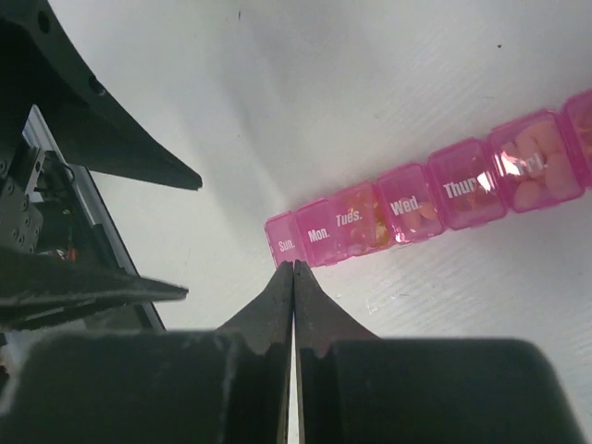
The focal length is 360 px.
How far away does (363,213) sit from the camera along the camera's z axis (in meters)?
0.198

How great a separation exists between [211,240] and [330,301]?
23.3 cm

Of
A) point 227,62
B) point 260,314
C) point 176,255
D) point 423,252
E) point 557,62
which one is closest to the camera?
point 260,314

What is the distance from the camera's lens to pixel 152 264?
0.374 meters

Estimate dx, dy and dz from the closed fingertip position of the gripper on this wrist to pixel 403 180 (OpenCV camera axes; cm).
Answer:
(5.8, -4.0, 3.5)

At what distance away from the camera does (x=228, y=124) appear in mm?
283

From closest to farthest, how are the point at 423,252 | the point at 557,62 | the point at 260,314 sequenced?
the point at 260,314 < the point at 557,62 < the point at 423,252

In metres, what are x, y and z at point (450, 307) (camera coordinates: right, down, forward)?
(0.092, 0.050, 0.209)

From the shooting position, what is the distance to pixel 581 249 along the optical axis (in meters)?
0.169

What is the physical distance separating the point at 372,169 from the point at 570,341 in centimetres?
13.8

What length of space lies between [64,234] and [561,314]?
47.9 centimetres

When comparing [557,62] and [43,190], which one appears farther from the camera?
[43,190]

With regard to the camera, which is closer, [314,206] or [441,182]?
[441,182]

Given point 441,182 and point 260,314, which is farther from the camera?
point 441,182

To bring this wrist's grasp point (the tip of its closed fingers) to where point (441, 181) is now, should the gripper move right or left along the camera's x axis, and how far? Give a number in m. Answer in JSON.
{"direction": "right", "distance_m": 0.073}

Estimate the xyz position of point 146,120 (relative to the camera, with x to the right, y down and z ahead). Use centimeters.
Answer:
(-14.1, -9.9, 34.3)

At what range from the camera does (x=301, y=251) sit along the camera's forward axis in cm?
22.8

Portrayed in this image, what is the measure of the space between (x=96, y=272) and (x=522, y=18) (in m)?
0.225

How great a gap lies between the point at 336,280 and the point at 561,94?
0.163 metres

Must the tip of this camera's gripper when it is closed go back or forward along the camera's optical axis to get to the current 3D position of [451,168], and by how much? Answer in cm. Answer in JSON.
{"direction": "forward", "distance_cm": 1.9}

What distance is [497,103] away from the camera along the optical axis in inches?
7.06

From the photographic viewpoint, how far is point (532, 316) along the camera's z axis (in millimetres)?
185

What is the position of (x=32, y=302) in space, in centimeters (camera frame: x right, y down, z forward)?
(-9.4, 2.9, 12.7)

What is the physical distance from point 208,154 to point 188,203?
5.2 cm

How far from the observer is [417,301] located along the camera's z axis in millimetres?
219

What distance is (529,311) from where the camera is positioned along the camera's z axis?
186 millimetres

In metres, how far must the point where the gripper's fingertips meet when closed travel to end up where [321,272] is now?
0.110
